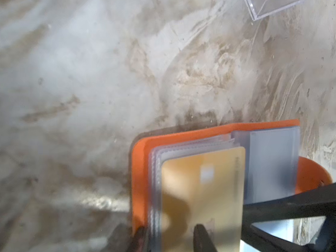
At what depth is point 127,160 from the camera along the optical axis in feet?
0.30

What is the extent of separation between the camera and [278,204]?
0.12m

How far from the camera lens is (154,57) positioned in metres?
0.10

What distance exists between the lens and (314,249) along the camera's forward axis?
130 mm

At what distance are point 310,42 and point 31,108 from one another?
263mm

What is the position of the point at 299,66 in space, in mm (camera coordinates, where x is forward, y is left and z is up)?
(206, -136, 57)

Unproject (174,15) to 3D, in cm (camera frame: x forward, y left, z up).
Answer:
(10.0, -0.3, 5.1)

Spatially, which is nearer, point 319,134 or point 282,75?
point 282,75

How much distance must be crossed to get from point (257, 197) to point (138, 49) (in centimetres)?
11.9

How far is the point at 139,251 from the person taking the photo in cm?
7.8

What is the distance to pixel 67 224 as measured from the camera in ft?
0.26

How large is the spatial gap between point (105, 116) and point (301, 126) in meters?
0.23

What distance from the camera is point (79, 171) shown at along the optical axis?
0.259ft

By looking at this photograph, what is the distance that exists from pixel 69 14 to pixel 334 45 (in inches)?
13.64

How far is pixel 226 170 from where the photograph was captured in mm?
112

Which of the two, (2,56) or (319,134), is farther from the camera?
(319,134)

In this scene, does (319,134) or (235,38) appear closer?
(235,38)
